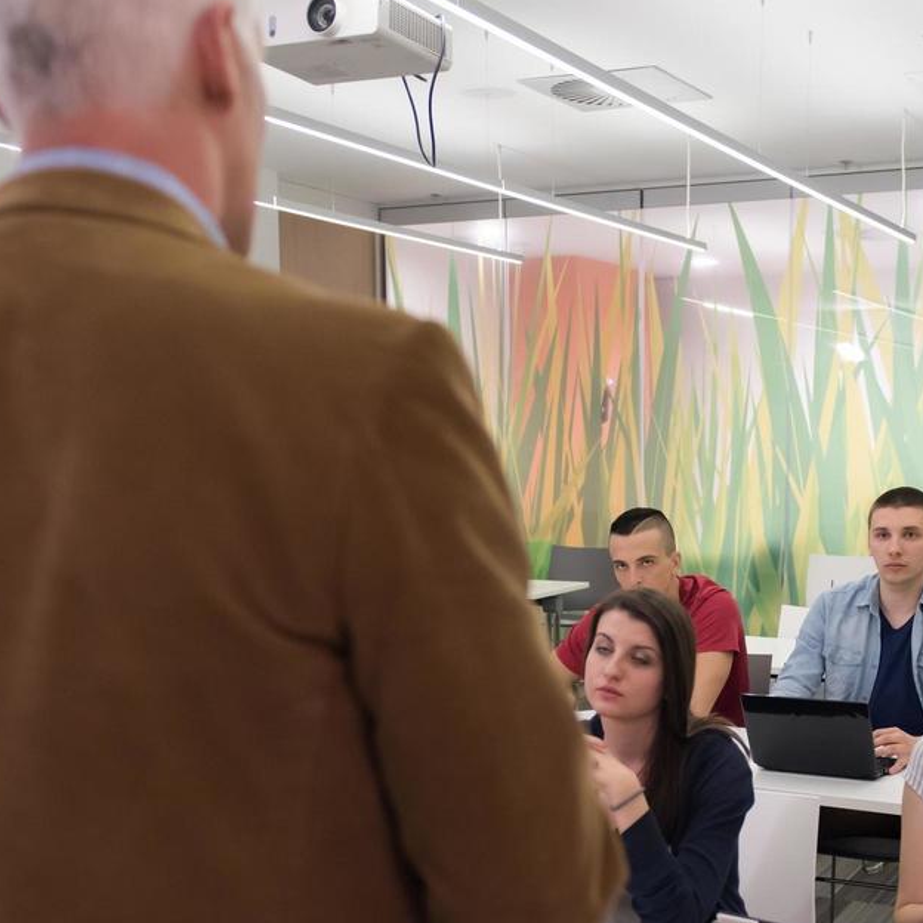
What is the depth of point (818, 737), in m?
3.650
